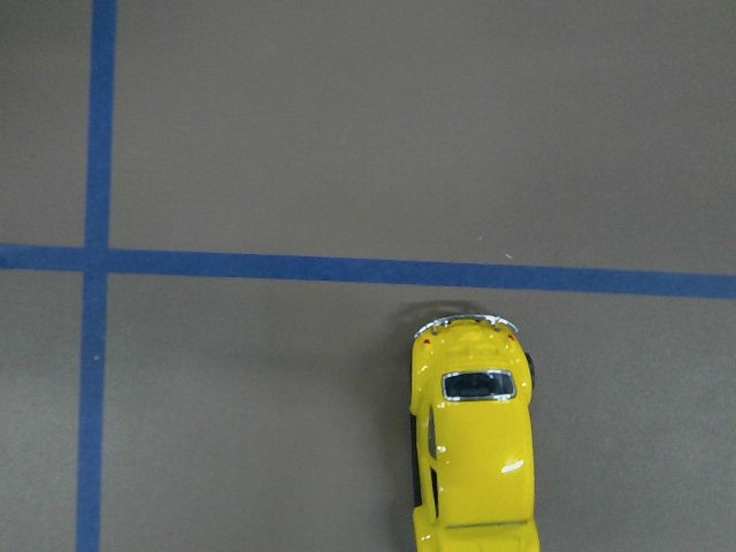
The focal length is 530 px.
(1) Along the viewing direction, how far away is pixel (615, 53)? No need to be exact.
Solution: 23cm.
(2) How much distance lies between pixel (615, 53) and pixel (576, 147), point to point? No need to be exact.
Solution: About 4cm apart.
(3) So how far away from us is pixel (506, 248) in this picture? No need to be exact.
Solution: 23cm from the camera.
(4) At what distance from the camera does pixel (576, 147) appear? No need to be exact.
Solution: 23cm, roughly.
(5) Find the depth of pixel (569, 368). No need to be exact.
Solution: It's 23cm away.
(6) I'd like to know the distance between pixel (52, 262) and pixel (317, 217). No need to be exact.
Solution: Around 12cm, point to point.
